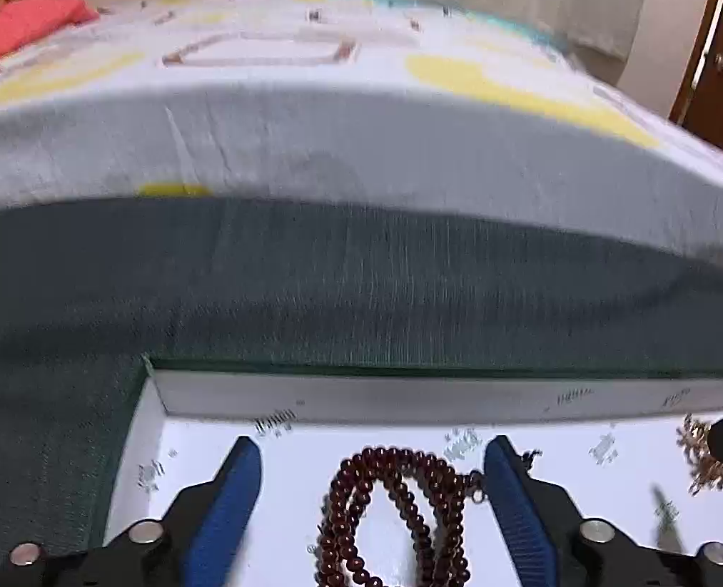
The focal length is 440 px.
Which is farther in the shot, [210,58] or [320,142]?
[210,58]

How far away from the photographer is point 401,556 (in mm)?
133

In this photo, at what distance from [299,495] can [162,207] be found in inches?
9.95

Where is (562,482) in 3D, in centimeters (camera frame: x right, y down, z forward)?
(8.5, 7.8, 15.9)

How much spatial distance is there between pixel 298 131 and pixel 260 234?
0.096 metres

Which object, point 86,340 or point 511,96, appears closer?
point 86,340

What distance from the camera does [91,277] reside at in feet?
0.795

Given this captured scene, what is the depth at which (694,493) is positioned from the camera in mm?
154

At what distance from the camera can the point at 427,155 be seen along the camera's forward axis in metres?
0.335

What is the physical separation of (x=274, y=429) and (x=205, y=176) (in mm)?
246

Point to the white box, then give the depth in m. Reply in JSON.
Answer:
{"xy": [445, 400], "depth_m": 0.166}

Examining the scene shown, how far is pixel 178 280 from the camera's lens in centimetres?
24.9

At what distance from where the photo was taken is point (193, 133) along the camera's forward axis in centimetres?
32.7

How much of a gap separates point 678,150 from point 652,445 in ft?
1.208

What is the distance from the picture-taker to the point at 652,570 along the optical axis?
0.057 metres

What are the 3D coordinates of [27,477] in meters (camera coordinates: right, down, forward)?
(-0.141, 0.072, 0.133)

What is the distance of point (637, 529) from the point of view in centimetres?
14.2

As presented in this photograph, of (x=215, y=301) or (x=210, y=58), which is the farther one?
(x=210, y=58)
